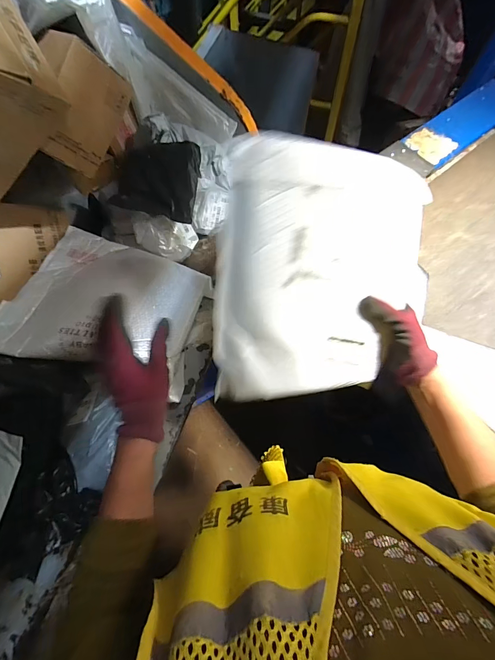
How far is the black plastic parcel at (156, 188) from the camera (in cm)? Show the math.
Endpoints: (114, 175), (200, 175)
Physical size ~ 14.8 cm
Size in the image = 200 - 114 = 86 px
Focal length ~ 330 px
Distance from the camera = focal length * physical size / size in the image = 330 * 14.8 / 86 = 56.8 cm
